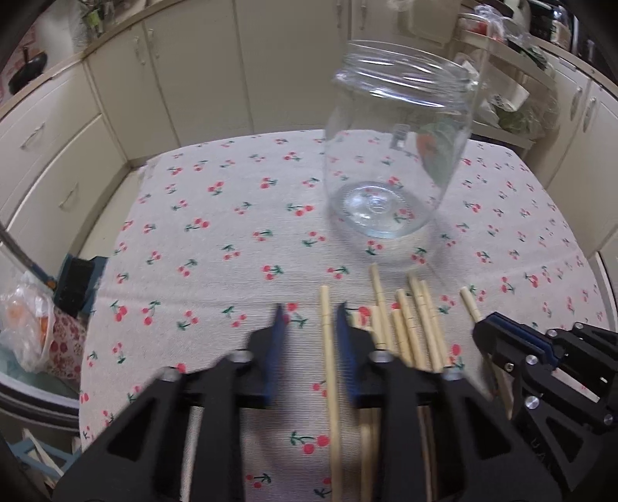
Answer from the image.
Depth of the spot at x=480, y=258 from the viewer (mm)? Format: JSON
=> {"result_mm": 147}
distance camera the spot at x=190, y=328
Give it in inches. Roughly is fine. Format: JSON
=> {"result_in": 5}
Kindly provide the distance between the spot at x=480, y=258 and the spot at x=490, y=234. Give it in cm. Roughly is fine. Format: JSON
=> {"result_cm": 3}
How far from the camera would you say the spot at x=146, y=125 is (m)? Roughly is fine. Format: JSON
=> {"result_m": 0.79}
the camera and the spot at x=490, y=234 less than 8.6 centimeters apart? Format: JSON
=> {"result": false}
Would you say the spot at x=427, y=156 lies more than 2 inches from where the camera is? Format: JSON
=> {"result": true}
